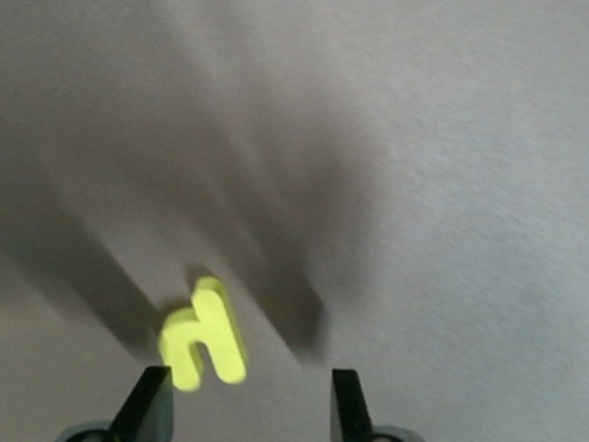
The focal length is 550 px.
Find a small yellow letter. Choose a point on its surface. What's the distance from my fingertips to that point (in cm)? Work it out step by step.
Where the fingertips would meet: pixel (250, 414), depth ≈ 16.4 cm
Small yellow letter: pixel (206, 324), depth ≈ 15.8 cm
Ahead = object depth - fingertip depth = 15.8 - 16.4 = -0.6 cm
Right of the fingertips ≈ -1.2 cm
Down from the fingertips ≈ -2.8 cm
Distance = sqrt(ahead^2 + right^2 + down^2) = sqrt((-0.6)^2 + (-1.2)^2 + (-2.8)^2) = 3.1 cm
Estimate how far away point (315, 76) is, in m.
0.14
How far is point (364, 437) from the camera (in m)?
0.12
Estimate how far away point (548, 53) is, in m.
0.14
